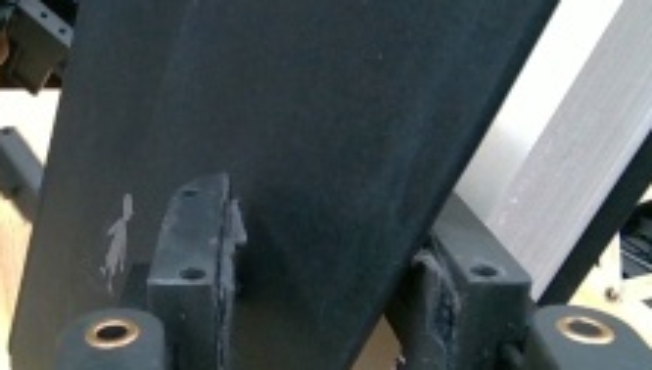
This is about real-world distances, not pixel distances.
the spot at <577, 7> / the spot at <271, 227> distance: 0.052m
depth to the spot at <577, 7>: 0.088m
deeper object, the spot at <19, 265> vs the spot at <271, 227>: the spot at <19, 265>
